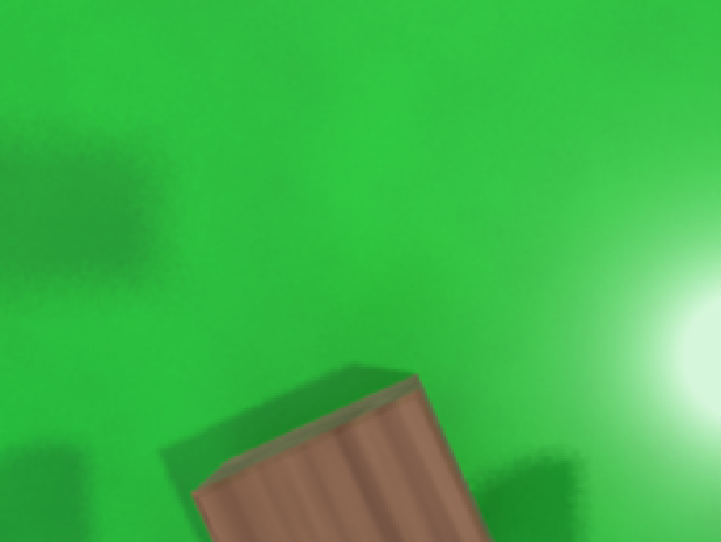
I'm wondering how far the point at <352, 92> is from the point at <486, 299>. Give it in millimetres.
45
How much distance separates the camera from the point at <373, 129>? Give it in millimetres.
213
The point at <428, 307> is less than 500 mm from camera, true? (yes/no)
yes
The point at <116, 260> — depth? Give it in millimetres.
214
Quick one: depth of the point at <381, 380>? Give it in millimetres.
212
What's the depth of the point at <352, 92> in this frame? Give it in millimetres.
213
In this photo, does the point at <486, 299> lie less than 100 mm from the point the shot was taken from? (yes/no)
no
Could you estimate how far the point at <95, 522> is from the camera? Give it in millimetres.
213
